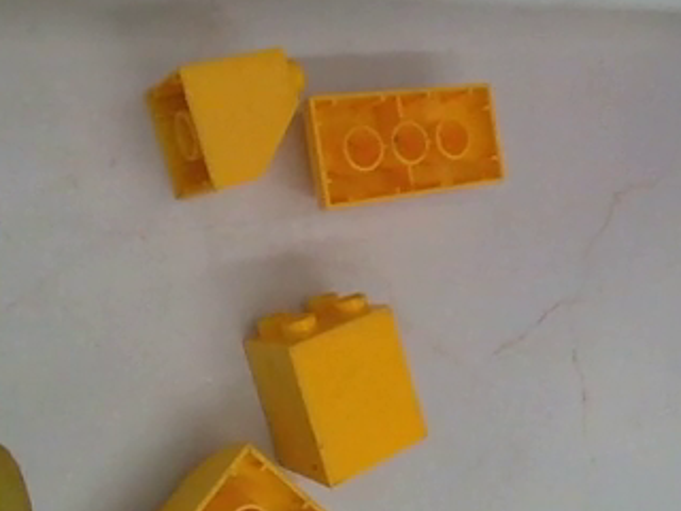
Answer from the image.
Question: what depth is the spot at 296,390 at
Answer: approx. 219 millimetres

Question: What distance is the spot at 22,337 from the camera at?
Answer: approx. 217 millimetres

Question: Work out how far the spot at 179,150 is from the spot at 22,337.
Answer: approx. 61 millimetres

